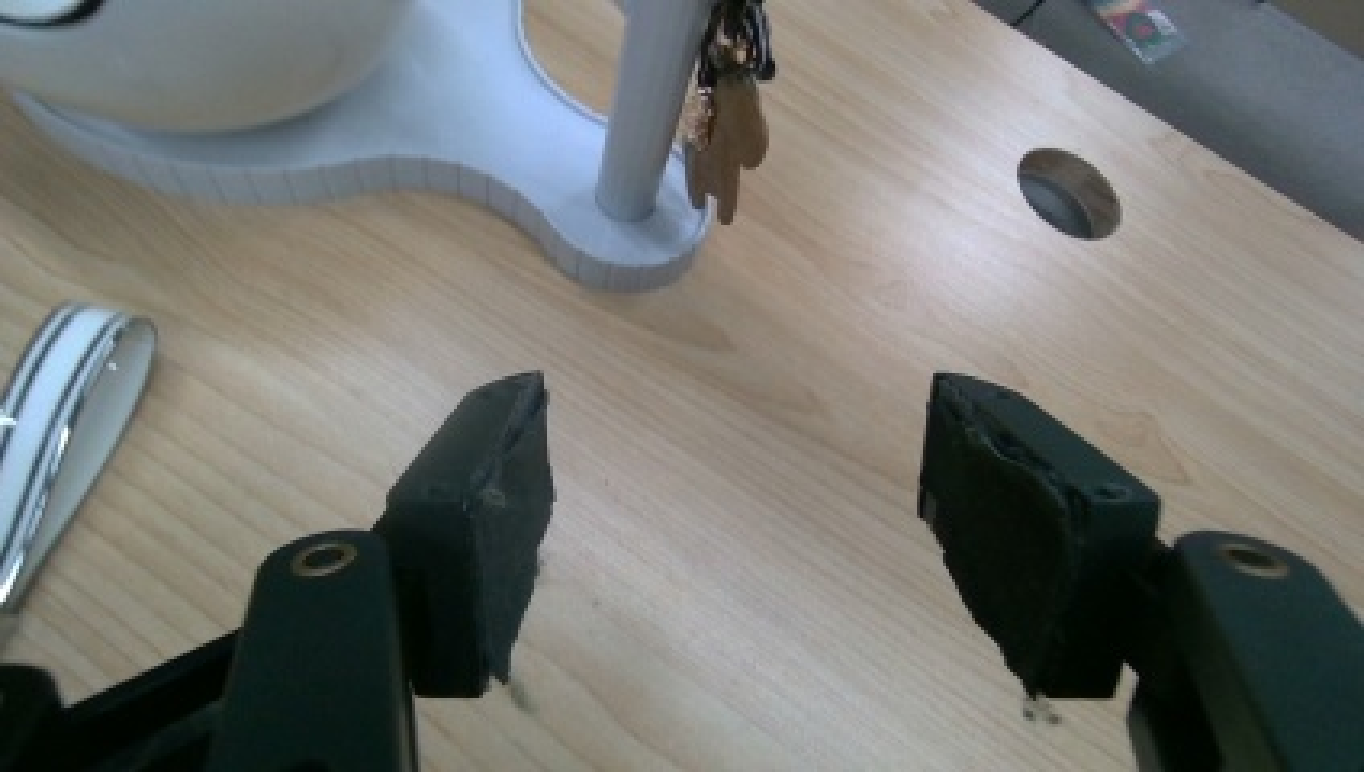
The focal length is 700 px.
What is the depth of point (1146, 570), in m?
0.072
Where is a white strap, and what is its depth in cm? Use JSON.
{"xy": [78, 377], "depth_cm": 16.1}
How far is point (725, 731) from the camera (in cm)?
18.1
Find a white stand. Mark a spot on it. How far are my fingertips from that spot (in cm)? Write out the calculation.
Where the fingertips would meet: pixel (735, 439), depth ≈ 11.2 cm
White stand: pixel (458, 123), depth ≈ 22.6 cm
Forward = object depth - fingertip depth = 22.6 - 11.2 = 11.4 cm
Right of the fingertips ≈ -8.1 cm
Down from the fingertips ≈ -9.4 cm
Total distance = sqrt(forward^2 + right^2 + down^2) = sqrt(11.4^2 + (-8.1)^2 + (-9.4)^2) = 16.9 cm
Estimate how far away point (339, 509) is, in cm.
18.3
